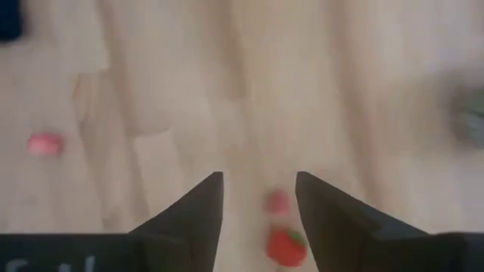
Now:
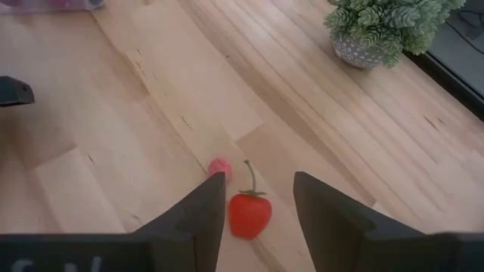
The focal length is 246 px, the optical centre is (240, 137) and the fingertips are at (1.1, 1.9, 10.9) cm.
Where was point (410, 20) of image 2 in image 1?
out of view
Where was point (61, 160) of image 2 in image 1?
[154, 138]
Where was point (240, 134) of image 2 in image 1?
[314, 171]
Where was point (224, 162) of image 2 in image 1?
[287, 197]
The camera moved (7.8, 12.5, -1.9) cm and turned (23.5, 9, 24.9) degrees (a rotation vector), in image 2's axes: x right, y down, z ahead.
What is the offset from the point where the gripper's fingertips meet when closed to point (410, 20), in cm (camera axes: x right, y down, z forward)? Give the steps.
Same point in image 1: out of view, so can't triangulate
Estimated depth ≈ 25.9 cm
Right of the camera ≈ 18.2 cm
Down from the camera ≈ -12.5 cm
From the fingertips = (right, down, depth) - fingertips = (18.2, -12.5, 25.9) - (1.1, 1.9, 10.9) = (17.1, -14.4, 15.0) cm
Between the fingers? no
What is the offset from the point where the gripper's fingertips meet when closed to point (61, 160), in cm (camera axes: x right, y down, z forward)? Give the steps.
Same point in image 1: (154, 138)
Lens distortion: small
Corrected for the turn = (154, 138) rotated by (-23.5, -9, -24.9) degrees = (129, 302)
Shift in y = 302 - 160 = 142 px
Pixels from centre = 302 - 137 = 165 px
Depth = (focal length × move down - pixels from centre × move ahead) / shift = (246 × 12.5 - 165 × (-1.9)) / 142 = (3075 - (-313.5)) / 142 = 3388.5 / 142 = 23.9 cm
Right of the camera = (x - centre x) × depth / focal length = (61 - 240) × 23.9 / 246 = -17.4 cm
Down from the camera = (y - centre y) × depth / focal length = (160 - 137) × 23.9 / 246 = 2.2 cm
From the fingertips = (right, down, depth) - fingertips = (-17.4, 2.2, 23.9) - (1.1, 1.9, 10.9) = (-18.5, 0.3, 13.0) cm
Between the fingers? no
